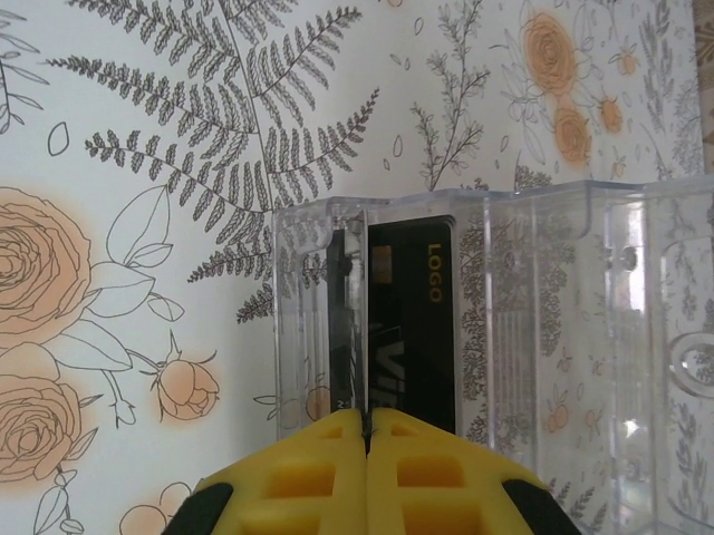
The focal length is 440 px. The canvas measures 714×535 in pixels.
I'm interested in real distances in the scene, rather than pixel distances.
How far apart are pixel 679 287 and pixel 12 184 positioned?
33.7 cm

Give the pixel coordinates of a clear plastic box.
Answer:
(523, 300)

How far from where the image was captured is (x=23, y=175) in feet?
0.364

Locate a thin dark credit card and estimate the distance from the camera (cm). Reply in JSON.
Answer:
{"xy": [415, 323], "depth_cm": 11.3}

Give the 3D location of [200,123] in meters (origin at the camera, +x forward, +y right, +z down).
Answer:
(0.132, -0.049, -0.044)

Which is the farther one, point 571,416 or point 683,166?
point 683,166

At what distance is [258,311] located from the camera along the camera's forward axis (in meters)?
0.140

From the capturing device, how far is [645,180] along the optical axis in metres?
0.256

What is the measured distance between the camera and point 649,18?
10.29 inches

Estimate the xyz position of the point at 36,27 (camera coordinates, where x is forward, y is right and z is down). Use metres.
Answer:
(0.113, -0.085, -0.063)

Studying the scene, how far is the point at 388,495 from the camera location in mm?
61

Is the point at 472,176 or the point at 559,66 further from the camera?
the point at 559,66

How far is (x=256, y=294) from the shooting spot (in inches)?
5.52

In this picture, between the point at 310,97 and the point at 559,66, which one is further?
the point at 559,66

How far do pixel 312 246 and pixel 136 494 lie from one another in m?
0.089

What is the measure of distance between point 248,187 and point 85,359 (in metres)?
0.067

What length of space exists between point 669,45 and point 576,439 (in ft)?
0.818

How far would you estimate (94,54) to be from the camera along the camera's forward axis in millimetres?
119

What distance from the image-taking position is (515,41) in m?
0.202
